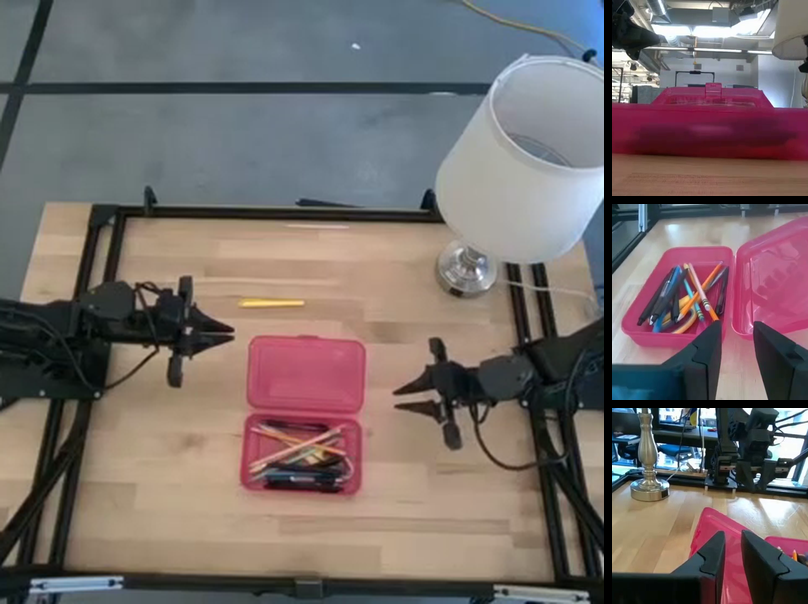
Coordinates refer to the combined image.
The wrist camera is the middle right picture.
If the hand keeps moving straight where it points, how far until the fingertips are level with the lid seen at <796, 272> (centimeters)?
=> 14.7
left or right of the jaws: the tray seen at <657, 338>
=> left
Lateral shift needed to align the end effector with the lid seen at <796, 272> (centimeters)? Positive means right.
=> +9.3
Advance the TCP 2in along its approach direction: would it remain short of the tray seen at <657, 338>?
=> yes
